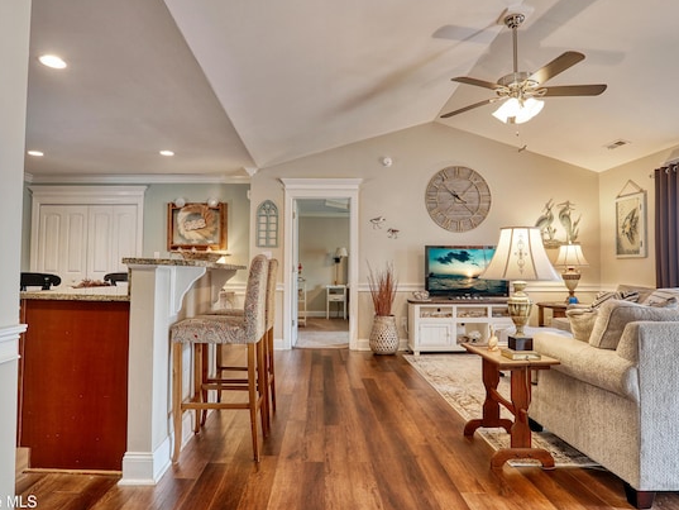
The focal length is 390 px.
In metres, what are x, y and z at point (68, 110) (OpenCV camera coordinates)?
(-2.35, -1.25, 3.35)

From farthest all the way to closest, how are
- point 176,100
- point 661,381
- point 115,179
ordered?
point 115,179 > point 176,100 > point 661,381

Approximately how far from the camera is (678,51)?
3116 mm

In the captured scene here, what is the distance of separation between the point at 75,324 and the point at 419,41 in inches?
120

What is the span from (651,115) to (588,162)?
137cm

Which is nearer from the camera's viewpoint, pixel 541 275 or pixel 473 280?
pixel 541 275

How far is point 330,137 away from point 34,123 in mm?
3012

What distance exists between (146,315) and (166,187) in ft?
14.8

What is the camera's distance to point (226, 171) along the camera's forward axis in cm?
560

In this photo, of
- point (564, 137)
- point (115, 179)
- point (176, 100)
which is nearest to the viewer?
point (176, 100)

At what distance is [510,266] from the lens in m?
2.19

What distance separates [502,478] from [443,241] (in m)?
3.64

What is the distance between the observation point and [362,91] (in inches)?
148

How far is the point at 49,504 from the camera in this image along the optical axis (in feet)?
5.50

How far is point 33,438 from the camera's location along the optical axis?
1.92m

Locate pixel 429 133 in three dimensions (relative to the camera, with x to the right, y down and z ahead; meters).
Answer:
(1.21, -1.65, 5.41)

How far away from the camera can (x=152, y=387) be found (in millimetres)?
1899

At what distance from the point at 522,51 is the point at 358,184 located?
2319mm

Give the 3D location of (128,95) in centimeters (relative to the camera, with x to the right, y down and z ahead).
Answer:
(-166, -125, 303)

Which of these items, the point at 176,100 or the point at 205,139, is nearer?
the point at 176,100

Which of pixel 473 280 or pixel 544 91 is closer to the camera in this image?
pixel 544 91

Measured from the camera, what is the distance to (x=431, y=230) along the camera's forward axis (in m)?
5.33

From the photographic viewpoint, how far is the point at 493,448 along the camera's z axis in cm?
233
